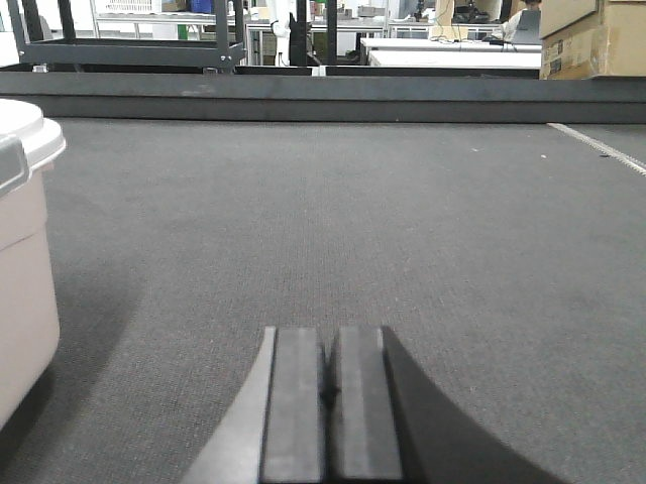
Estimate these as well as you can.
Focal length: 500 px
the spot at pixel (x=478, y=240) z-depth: 49.3 centimetres
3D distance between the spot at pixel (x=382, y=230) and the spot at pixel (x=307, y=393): 43.3 centimetres
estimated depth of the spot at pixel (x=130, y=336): 35.1 centimetres
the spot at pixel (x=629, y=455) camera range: 26.0 centimetres
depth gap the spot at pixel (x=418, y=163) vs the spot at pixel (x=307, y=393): 63.5 centimetres
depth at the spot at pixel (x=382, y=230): 51.7 centimetres
